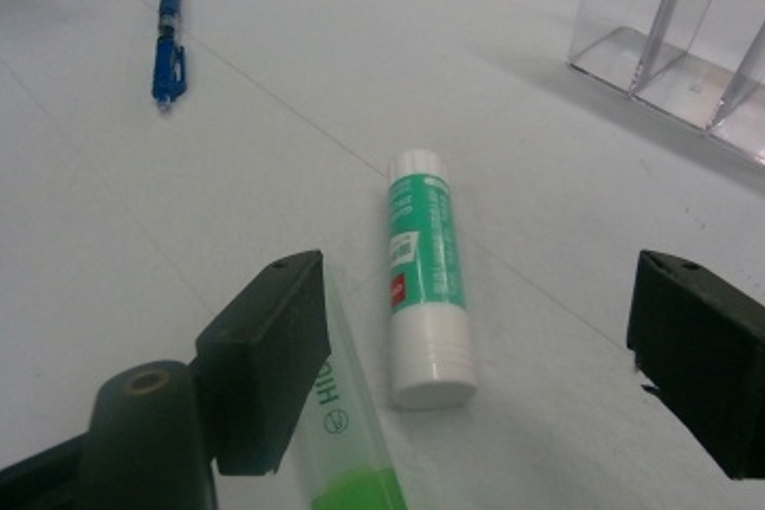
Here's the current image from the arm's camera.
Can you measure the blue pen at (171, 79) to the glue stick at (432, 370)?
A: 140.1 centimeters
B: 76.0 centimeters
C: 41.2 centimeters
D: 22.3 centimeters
D
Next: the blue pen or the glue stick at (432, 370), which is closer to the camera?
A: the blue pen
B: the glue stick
B
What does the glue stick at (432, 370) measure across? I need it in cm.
2.2 centimeters
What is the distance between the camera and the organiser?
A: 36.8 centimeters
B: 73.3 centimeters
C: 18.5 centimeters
C
